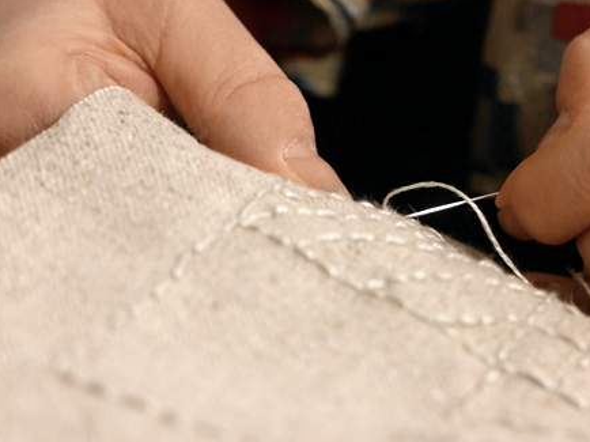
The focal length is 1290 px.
How far back from the lens is the sewing needle near (449, 206)? Give it in centimetres. Roughly is fine.
Answer:
Around 26 cm.
